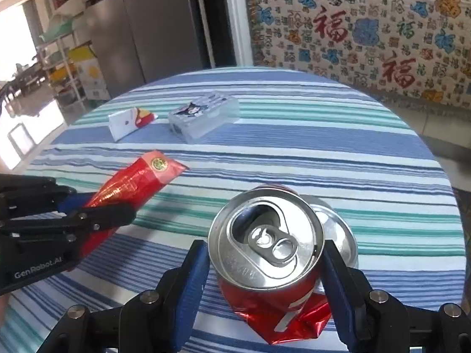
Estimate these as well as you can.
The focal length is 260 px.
**Question:** Tapping the red packet near <138, 181> on its left edge sends it which way, toward the centre or away from the centre of the image?
**Answer:** Toward the centre

**Question:** Could the gripper sweep through the whole left half of the photo and hit the red packet near <138, 181>?
**Answer:** Yes

